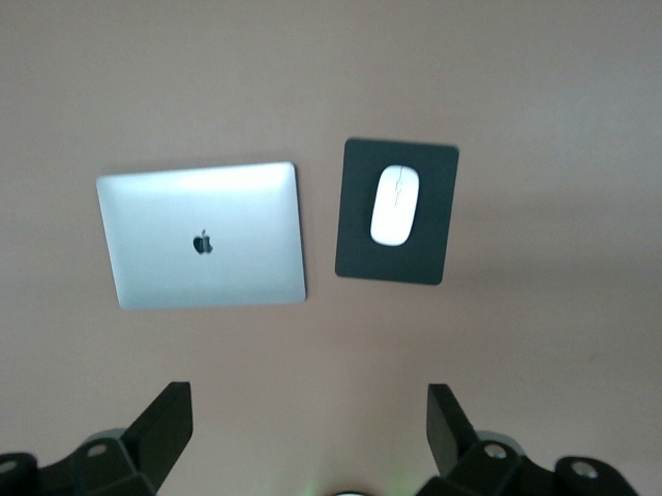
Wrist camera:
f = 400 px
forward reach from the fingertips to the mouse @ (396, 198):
42 cm
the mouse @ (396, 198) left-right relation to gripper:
right
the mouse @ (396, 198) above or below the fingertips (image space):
above
